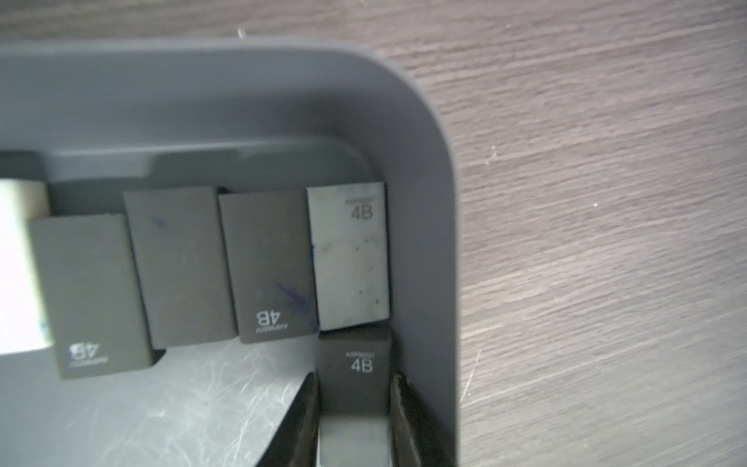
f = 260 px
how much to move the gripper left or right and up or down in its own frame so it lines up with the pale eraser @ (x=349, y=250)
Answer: Left by 0.5 cm, then up by 4.5 cm
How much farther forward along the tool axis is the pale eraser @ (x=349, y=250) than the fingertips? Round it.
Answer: Around 1 centimeter
